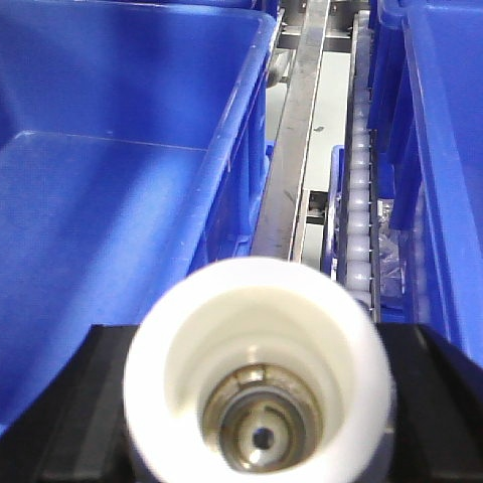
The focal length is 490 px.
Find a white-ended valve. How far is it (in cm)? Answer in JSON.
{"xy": [259, 377], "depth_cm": 10.3}
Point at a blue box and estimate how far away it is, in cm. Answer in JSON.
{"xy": [102, 161], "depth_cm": 58.0}
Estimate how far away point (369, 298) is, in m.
0.460
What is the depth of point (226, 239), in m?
0.427
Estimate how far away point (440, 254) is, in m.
0.241
